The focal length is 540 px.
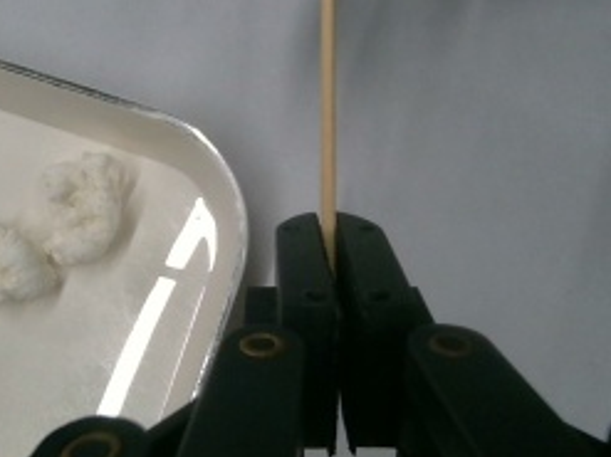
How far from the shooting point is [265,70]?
14.3 cm

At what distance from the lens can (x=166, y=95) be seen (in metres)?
0.142

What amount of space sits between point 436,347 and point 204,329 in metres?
0.074

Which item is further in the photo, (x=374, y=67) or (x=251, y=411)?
(x=374, y=67)

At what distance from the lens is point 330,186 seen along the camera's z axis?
104 mm

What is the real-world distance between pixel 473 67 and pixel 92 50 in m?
0.103

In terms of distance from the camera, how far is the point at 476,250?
5.43 inches

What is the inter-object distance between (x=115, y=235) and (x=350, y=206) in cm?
5.9

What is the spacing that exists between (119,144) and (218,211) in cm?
3.1

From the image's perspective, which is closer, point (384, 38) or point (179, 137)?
point (179, 137)

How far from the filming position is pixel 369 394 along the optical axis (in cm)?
7.7

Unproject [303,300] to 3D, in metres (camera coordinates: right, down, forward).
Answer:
(-0.001, 0.011, 0.080)

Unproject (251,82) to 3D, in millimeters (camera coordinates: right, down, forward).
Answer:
(-15, -39, 143)

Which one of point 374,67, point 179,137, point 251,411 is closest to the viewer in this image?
point 251,411

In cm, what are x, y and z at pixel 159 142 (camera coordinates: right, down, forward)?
(-3.6, -2.1, 12.9)

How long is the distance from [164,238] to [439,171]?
0.072 metres

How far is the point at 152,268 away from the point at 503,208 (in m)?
0.090

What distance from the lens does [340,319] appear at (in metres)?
0.087

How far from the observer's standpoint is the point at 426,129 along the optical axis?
0.465ft

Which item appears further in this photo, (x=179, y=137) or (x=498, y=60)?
(x=498, y=60)

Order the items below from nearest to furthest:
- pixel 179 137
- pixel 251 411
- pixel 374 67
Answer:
pixel 251 411 < pixel 179 137 < pixel 374 67

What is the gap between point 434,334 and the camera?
0.073 metres

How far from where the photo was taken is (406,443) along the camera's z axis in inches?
2.99
